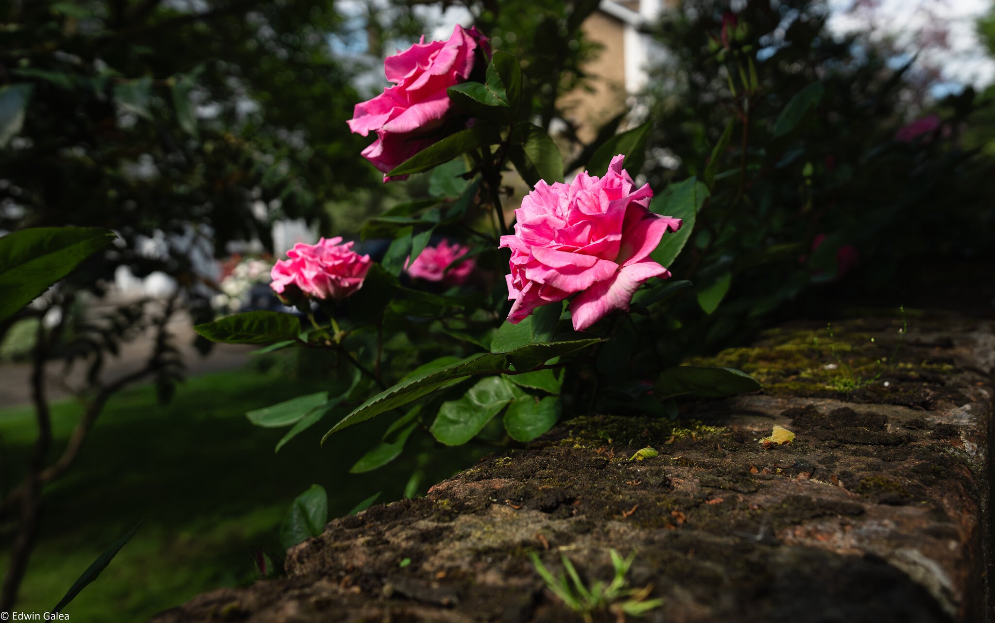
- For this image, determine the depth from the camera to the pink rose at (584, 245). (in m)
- Roughly 0.32 m from the viewpoint.
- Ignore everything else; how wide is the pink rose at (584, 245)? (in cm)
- Probably around 8 cm.
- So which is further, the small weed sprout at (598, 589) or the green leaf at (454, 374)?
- My answer is the green leaf.
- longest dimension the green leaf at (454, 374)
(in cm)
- My estimate is 13 cm.
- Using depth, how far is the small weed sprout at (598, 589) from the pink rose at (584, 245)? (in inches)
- The distance is about 6 in.
